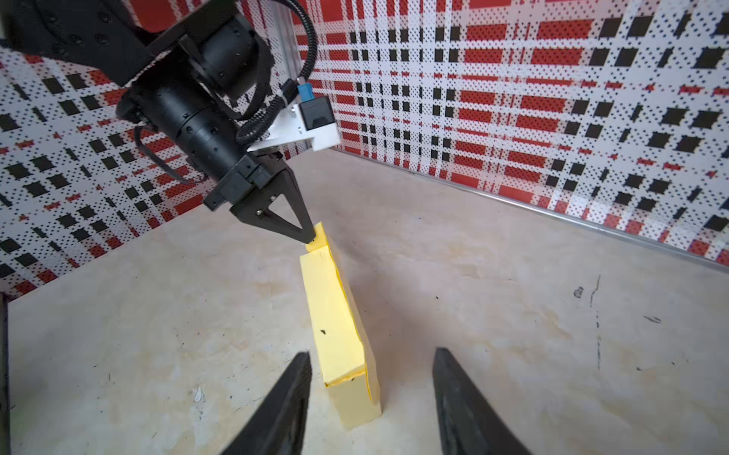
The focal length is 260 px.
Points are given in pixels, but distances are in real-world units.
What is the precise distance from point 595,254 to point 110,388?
0.700 metres

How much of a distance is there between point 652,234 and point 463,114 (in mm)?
386

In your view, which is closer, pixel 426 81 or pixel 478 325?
pixel 478 325

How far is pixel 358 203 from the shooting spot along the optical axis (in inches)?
22.35

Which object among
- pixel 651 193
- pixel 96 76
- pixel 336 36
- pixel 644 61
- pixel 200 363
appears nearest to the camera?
pixel 200 363

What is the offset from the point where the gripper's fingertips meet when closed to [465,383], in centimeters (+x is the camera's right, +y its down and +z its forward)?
(2.9, -0.6, -1.9)

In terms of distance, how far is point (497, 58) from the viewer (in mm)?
458

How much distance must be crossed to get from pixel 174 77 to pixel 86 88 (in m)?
0.433

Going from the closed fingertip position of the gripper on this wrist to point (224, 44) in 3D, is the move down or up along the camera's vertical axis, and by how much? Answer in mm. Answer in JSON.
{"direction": "up", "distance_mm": 201}

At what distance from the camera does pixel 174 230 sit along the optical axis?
55.5 cm

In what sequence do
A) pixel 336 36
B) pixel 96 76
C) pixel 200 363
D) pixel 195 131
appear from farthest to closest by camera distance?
pixel 336 36 → pixel 96 76 → pixel 200 363 → pixel 195 131

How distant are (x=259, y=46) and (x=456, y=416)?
0.979 ft

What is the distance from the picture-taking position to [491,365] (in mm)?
297

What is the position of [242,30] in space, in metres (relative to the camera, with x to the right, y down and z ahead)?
(-0.117, -0.165, 0.235)

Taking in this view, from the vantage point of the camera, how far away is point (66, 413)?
300 millimetres

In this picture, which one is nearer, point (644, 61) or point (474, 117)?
point (644, 61)

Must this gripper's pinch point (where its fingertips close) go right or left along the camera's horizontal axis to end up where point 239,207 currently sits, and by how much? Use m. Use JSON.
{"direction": "left", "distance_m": 0.131}

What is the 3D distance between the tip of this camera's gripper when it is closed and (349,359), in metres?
0.126

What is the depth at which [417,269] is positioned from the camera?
1.356 feet

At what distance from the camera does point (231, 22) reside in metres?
0.232

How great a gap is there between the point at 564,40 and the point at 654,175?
249mm

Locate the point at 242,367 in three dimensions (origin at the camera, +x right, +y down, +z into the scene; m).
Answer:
(-0.160, 0.173, 0.321)

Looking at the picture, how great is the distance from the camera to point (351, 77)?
0.670m

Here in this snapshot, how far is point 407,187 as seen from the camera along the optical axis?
59.6cm

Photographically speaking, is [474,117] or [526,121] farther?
[474,117]

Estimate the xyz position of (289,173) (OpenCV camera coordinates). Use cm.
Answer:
(-8.8, -5.0, 28.3)

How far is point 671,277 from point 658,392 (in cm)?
18.6
